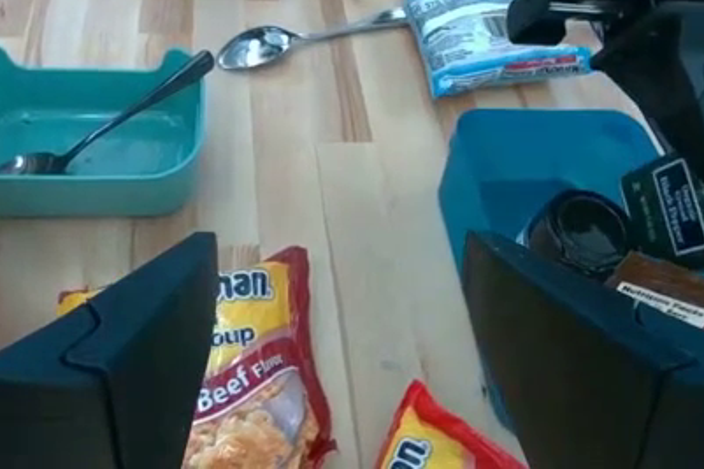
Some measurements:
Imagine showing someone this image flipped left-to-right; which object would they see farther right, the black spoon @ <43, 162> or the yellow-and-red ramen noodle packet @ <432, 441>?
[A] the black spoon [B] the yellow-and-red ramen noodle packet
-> A
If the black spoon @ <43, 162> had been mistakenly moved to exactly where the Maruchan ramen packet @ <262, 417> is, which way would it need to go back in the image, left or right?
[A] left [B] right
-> A
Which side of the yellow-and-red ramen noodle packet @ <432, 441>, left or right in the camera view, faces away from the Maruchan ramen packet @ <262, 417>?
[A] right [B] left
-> A
